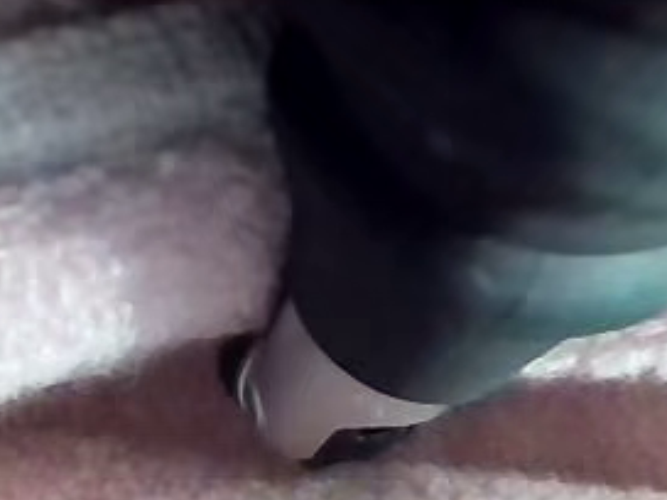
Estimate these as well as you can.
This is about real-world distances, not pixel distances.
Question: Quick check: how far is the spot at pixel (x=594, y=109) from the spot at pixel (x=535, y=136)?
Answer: Best guess: 0.5 centimeters.

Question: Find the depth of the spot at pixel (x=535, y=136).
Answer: Maybe 6.9 centimeters.

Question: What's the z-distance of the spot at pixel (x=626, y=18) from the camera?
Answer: 6.3 centimeters from the camera.

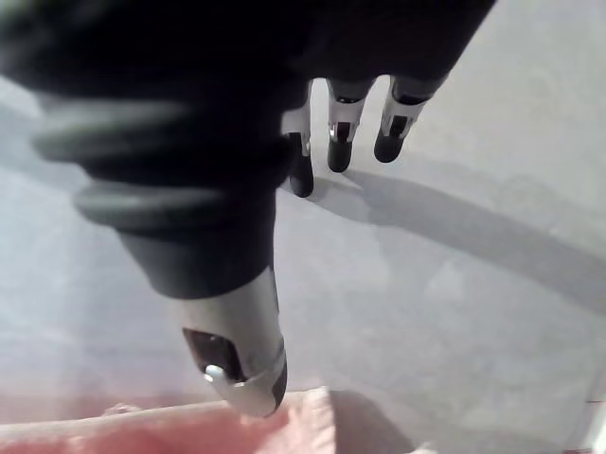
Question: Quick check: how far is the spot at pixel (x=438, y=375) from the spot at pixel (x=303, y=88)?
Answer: Best guess: 24.6 centimeters.

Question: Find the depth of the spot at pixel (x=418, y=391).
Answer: Maybe 22.4 centimeters.

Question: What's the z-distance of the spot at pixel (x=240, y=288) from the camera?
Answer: 7.0 centimeters from the camera.

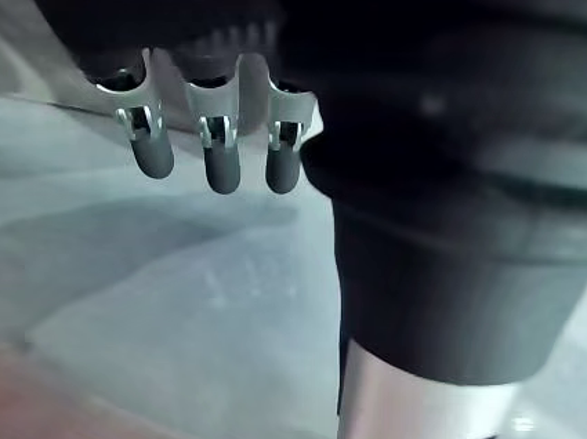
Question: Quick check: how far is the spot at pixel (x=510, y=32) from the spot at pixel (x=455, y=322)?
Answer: Best guess: 3.7 centimeters.

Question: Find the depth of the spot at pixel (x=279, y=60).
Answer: Maybe 6.8 centimeters.

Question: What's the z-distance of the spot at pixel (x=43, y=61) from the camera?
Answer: 16.3 centimeters from the camera.

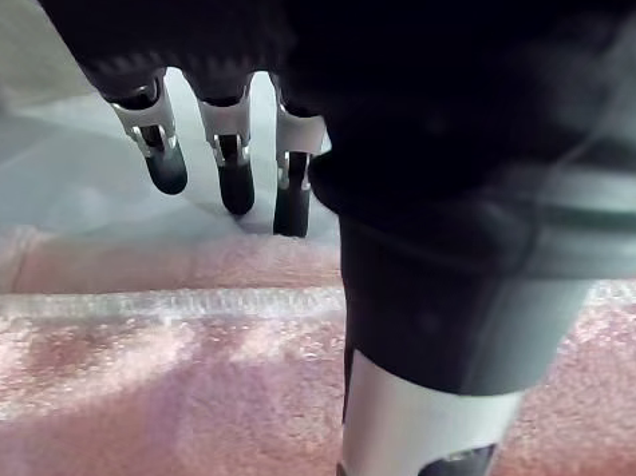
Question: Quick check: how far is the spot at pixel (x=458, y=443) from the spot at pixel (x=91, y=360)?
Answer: Best guess: 12.3 centimeters.

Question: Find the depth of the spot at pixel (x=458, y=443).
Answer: Maybe 6.9 centimeters.

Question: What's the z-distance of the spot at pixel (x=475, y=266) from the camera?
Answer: 5.5 centimeters from the camera.

